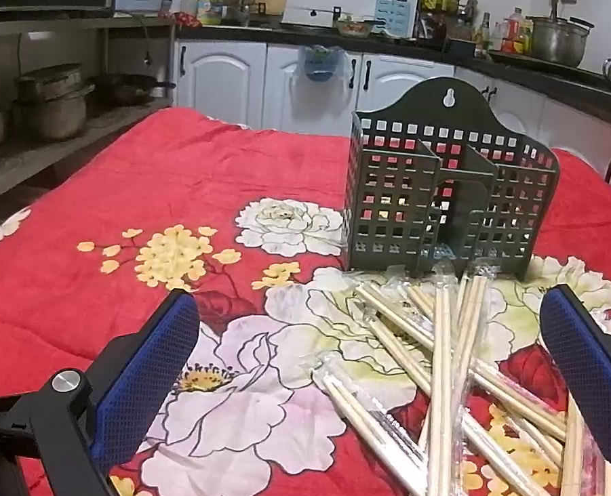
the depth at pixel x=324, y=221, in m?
Its depth is about 0.418 m.

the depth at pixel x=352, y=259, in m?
Its depth is about 0.345 m.

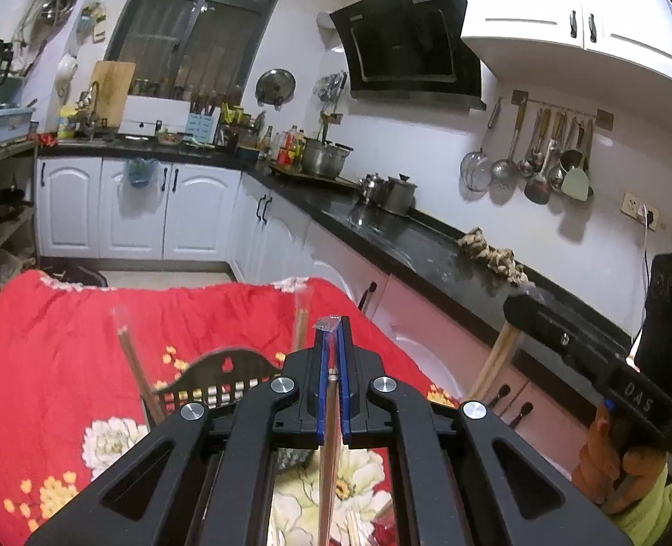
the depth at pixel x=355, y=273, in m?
Its depth is about 0.757 m.

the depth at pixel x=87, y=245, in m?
Its depth is about 1.167 m.

